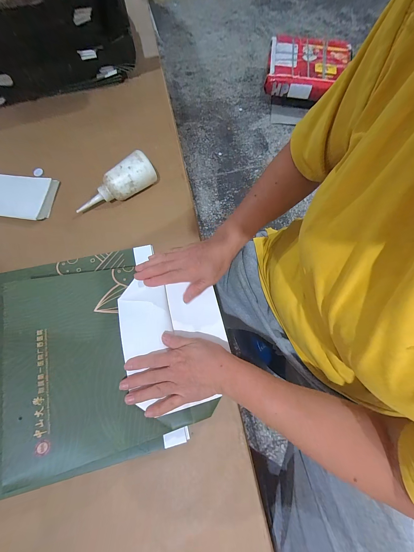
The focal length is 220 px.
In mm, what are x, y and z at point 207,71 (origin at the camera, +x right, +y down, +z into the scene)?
(3, -1495, 1591)

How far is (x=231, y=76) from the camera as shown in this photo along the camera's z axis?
159.9cm

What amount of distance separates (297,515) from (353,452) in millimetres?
209

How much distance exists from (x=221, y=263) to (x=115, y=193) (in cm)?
24.8

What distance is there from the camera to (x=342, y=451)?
241mm

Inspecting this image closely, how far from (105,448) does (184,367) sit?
147mm

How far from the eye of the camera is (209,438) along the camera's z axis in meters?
0.331

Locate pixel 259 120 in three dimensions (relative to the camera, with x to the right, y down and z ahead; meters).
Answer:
(0.357, -1.047, 1.467)

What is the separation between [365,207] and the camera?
17.6 centimetres

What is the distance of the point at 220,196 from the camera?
1.277 metres

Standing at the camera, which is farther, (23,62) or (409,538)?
(23,62)

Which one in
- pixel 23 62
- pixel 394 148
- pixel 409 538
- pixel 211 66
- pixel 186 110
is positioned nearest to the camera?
pixel 394 148

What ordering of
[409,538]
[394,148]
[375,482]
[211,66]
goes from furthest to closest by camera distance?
[211,66] → [409,538] → [375,482] → [394,148]

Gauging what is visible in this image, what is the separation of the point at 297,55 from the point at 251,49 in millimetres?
595

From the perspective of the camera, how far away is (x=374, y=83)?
0.169 metres

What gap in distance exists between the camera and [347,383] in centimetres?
30.6

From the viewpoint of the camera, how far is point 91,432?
29.8 cm

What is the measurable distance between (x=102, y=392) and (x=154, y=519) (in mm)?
188

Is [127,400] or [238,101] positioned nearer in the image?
[127,400]

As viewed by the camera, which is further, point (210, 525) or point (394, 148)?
point (210, 525)

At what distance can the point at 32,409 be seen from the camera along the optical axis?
28.7cm

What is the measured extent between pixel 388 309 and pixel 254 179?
1.313m

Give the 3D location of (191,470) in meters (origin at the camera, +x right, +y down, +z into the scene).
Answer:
(-0.022, 0.286, 0.319)
